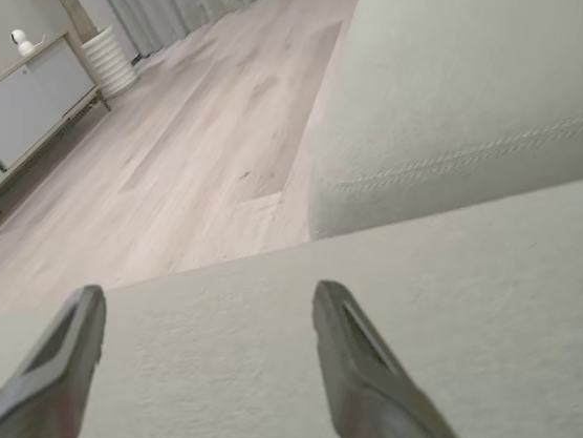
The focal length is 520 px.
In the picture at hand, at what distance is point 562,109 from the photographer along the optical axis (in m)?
0.43

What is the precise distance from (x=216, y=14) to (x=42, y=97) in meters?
1.55

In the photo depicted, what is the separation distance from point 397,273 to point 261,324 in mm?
83

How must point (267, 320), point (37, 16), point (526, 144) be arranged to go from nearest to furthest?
point (267, 320) < point (526, 144) < point (37, 16)

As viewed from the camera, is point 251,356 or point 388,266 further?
point 388,266

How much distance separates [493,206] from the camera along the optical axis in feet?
1.14

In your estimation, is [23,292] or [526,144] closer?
[526,144]

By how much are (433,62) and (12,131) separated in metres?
2.26

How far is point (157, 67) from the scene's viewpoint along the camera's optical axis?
333.6 centimetres

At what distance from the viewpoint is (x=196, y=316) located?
13.66 inches

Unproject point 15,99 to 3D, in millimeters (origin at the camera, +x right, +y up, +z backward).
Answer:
(-1309, 578, -2326)

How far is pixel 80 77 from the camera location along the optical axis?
2.79 meters

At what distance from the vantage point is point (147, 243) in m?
1.36

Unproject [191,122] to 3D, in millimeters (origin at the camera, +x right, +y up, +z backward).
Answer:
(-398, 384, -2051)

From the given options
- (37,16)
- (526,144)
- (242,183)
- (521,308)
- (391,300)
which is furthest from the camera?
(37,16)

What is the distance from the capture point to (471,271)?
0.917 ft

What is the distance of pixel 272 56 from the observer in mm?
2264

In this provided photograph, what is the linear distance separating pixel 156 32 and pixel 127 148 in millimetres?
1905

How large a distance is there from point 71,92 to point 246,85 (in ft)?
3.88

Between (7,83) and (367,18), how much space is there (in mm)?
2108

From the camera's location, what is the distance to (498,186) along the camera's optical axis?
17.61 inches

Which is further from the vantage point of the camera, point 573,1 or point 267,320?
point 573,1

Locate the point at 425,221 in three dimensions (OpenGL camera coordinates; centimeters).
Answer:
(8.7, -0.2, -36.5)
